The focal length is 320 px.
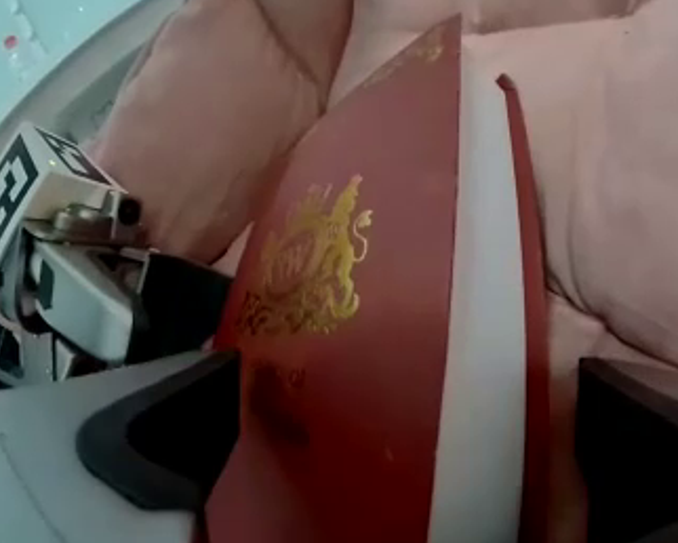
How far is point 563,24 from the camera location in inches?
4.16

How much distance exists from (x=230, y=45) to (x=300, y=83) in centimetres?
7.4

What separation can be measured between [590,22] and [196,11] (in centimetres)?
32.9

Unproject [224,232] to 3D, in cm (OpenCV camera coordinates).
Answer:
(-10.1, -3.2, 28.0)

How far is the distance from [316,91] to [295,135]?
4.6 cm

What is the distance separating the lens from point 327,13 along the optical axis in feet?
0.759

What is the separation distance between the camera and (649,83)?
0.212ft

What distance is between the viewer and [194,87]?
0.803 feet

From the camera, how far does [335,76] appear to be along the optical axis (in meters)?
0.255

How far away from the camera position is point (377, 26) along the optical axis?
20.0cm

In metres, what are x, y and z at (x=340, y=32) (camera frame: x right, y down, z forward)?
(-0.008, -0.213, 0.239)

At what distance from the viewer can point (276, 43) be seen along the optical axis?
24.9 centimetres

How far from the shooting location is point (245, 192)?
27.4 cm

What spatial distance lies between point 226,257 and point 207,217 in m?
0.040

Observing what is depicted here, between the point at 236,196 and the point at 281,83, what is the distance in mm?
109

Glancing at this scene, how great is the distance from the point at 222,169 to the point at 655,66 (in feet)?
0.952

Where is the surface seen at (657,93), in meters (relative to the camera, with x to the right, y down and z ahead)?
(0.107, -0.057, 0.062)

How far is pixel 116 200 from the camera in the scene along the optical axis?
0.649ft
